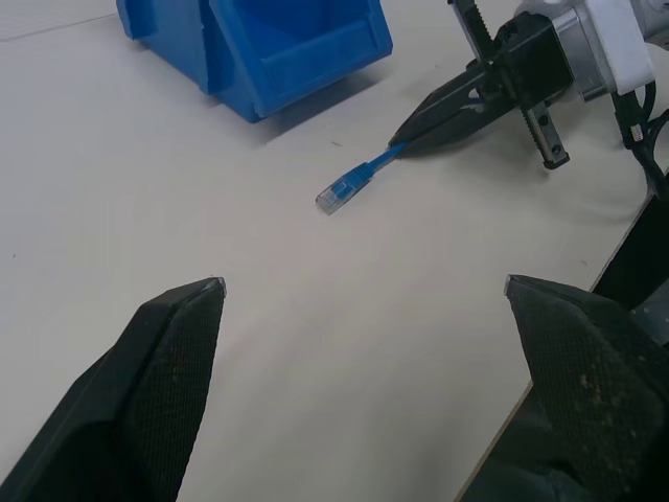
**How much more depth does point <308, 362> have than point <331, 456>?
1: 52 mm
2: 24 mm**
2

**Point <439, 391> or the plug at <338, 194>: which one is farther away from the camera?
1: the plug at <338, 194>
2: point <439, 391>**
1

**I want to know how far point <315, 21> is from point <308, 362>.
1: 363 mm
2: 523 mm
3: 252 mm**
3

